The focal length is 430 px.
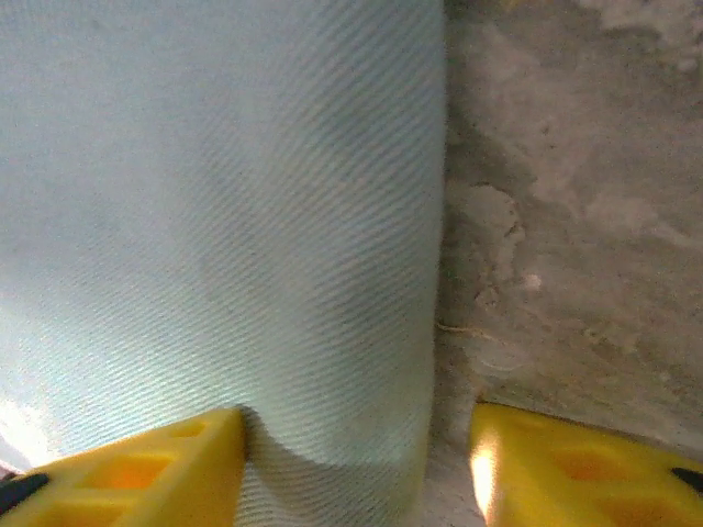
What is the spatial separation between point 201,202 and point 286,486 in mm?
62

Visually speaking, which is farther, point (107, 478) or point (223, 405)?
point (223, 405)

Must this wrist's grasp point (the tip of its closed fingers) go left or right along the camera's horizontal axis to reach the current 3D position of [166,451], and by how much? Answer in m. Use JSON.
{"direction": "left", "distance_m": 0.033}

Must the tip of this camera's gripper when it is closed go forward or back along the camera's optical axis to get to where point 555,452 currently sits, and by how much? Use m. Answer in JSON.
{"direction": "back", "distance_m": 0.022}

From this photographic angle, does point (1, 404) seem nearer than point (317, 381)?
No

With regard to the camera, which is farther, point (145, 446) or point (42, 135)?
point (42, 135)

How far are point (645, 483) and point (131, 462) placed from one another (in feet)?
0.259

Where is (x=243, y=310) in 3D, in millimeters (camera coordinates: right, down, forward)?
(-22, 9, 88)

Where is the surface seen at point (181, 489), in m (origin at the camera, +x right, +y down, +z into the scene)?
(-0.025, 0.033, 0.062)

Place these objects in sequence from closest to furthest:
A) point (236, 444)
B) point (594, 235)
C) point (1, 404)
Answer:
point (594, 235)
point (236, 444)
point (1, 404)

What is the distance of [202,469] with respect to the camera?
0.224 feet

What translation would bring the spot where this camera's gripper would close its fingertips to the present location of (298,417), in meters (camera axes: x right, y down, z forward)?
(-0.012, -0.005, -0.008)

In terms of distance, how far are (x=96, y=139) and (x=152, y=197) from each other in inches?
0.77

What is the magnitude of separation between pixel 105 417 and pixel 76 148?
2.99 inches

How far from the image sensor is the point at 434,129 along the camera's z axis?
0.211 feet

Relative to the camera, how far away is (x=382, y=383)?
80 millimetres

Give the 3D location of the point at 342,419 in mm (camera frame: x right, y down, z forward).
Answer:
(-2, 30, 82)

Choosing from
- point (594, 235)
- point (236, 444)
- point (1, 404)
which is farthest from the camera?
point (1, 404)

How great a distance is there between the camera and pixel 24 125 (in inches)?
4.05

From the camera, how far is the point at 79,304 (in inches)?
4.55

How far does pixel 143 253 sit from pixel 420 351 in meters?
0.066

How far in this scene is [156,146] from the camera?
87mm

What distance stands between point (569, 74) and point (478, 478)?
0.242ft

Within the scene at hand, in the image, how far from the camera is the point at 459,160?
0.067m

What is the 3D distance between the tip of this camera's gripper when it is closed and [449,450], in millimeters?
25

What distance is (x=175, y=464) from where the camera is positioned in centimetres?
6.8

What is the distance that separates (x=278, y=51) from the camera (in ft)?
0.201
